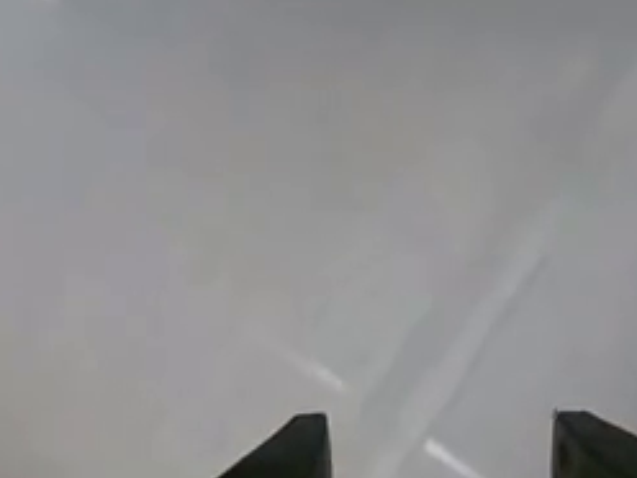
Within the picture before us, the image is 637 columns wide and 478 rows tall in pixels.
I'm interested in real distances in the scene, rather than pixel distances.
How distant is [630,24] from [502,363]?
0.464ft

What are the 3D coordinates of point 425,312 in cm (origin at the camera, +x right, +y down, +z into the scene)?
(4.1, 2.8, 31.5)

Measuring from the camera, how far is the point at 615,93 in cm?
31.8

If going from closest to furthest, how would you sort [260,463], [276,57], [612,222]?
[260,463] < [612,222] < [276,57]

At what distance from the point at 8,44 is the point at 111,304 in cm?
14.6

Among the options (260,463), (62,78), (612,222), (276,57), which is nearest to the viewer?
(260,463)

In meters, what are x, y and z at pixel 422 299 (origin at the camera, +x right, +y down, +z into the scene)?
(0.040, 0.023, 0.316)

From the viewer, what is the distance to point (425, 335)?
312mm

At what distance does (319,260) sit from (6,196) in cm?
15.5

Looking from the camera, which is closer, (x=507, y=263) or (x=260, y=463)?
(x=260, y=463)

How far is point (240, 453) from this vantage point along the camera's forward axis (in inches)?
12.56

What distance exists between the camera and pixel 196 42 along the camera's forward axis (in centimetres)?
38.2

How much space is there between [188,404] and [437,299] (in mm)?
108

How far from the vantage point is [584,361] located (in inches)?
11.48

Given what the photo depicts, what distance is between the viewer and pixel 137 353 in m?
0.345

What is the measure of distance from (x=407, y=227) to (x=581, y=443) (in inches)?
9.34

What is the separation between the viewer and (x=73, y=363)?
352mm

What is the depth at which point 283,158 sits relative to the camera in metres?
0.352

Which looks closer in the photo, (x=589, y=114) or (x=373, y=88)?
(x=589, y=114)

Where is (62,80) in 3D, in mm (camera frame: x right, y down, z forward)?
(-117, -72, 397)

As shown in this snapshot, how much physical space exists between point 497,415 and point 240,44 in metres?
0.195

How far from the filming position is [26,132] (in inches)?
15.55

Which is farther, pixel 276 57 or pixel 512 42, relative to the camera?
pixel 276 57
